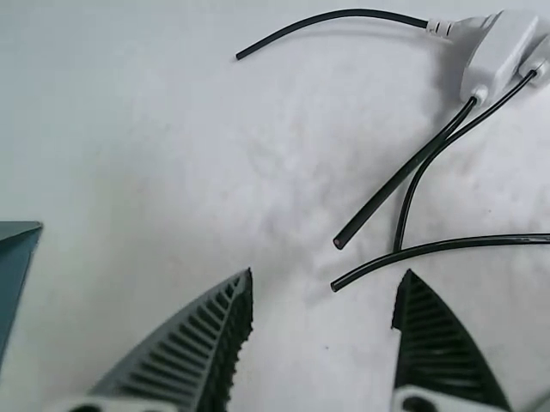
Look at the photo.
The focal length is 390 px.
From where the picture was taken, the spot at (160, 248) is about 21.2cm away.
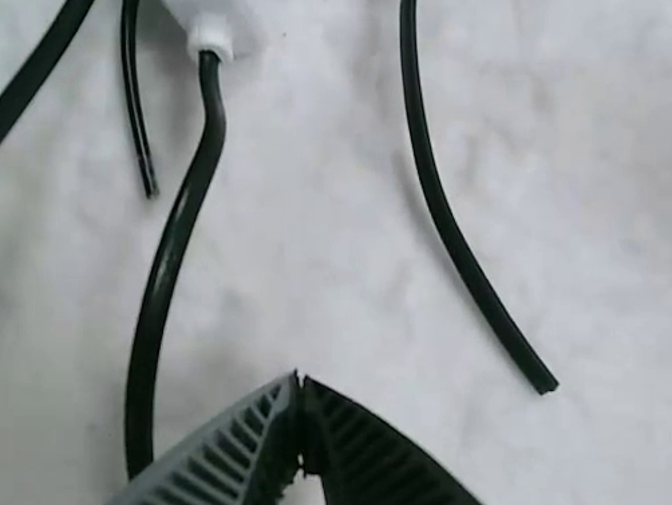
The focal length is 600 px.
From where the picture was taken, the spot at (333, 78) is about 15.5cm away.
